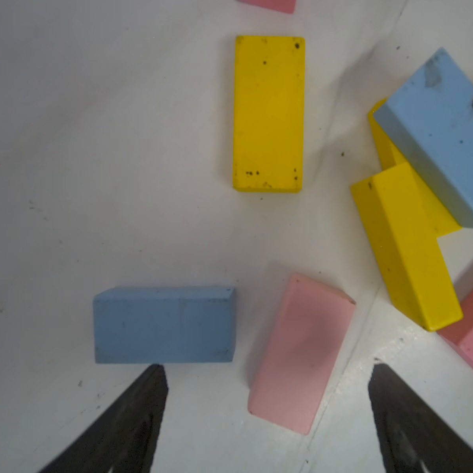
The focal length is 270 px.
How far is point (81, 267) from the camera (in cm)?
12.8
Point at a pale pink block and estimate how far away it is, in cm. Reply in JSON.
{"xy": [316, 311], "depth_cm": 11.4}
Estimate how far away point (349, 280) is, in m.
0.128
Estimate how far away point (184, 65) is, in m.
0.123
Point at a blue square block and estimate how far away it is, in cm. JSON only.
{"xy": [436, 119], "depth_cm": 9.6}
